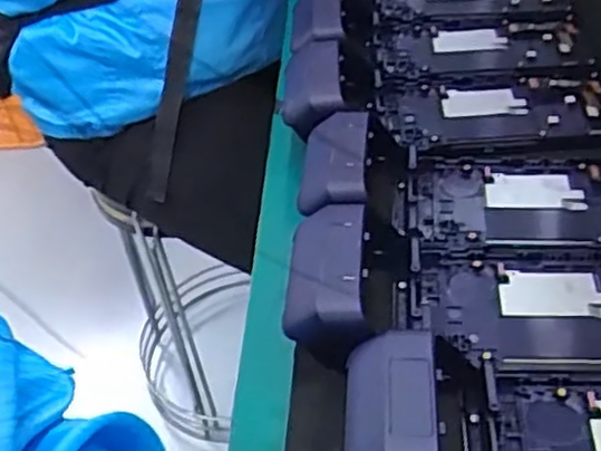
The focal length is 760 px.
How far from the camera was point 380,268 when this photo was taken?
1.371ft

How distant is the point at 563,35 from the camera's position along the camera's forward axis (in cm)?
57.6

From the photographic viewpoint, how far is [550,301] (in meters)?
0.39

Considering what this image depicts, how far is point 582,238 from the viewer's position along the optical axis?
41.5 centimetres

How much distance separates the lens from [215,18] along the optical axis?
0.81 metres

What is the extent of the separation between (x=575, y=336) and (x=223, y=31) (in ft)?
1.83

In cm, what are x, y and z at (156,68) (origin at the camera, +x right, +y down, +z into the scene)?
(-14.8, -16.2, 79.6)

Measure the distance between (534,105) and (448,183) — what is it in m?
0.11

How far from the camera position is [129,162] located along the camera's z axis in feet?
2.70

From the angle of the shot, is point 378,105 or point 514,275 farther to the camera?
point 378,105

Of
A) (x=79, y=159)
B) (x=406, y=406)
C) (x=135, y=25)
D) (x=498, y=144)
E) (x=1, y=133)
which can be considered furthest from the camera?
(x=1, y=133)

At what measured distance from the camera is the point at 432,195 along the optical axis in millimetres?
456

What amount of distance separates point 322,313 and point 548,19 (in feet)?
1.20

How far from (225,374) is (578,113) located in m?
1.10

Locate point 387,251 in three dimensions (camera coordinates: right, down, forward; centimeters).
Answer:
(4.7, 1.4, 41.5)

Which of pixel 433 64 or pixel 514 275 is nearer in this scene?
pixel 514 275

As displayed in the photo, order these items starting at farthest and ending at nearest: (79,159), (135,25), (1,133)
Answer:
(1,133) > (79,159) > (135,25)

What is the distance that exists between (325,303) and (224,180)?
0.47 metres

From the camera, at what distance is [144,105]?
31.91 inches

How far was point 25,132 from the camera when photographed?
1836 millimetres

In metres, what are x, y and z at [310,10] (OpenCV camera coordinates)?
(0.008, -0.160, 0.569)

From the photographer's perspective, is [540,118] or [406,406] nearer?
[406,406]

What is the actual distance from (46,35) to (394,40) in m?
0.40
